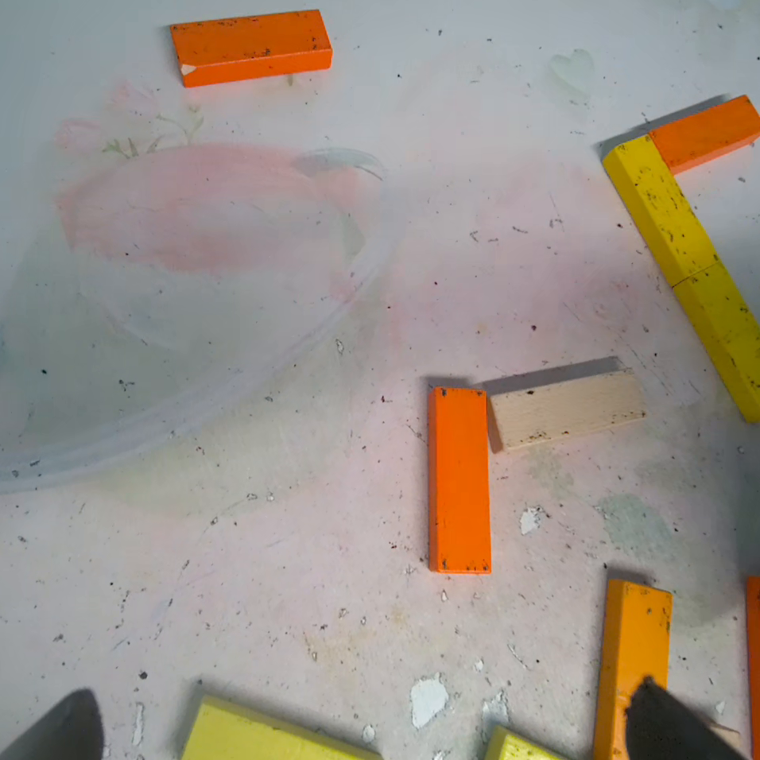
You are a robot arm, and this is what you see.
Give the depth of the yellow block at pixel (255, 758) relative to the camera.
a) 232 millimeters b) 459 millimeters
a
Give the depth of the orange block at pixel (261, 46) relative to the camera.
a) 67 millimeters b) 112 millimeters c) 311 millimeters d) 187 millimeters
c
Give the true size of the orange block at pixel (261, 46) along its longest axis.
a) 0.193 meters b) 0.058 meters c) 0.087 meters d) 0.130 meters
c
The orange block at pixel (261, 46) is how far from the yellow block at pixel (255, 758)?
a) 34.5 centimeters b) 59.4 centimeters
a
